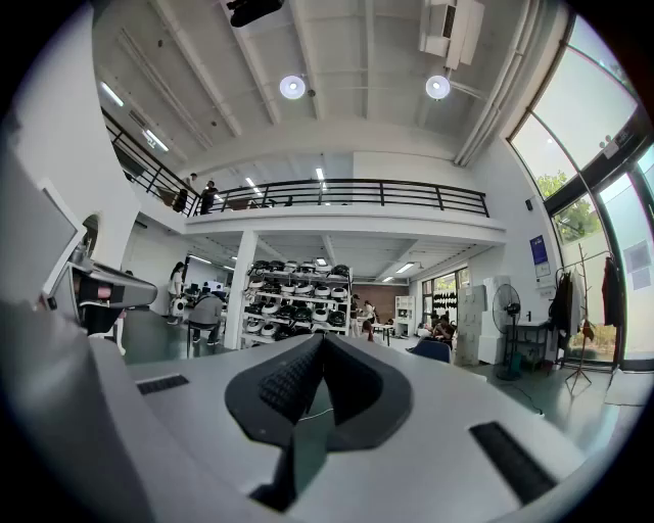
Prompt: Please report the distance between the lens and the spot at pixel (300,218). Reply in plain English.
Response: I'd estimate 2.84 meters.

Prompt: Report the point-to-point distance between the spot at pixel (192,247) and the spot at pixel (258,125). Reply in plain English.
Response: Estimated: 5.61 meters.

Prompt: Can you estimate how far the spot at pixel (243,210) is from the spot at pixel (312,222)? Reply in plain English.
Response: Best guess: 1.60 meters.

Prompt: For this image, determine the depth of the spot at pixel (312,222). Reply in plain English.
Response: About 2.78 meters from the camera.

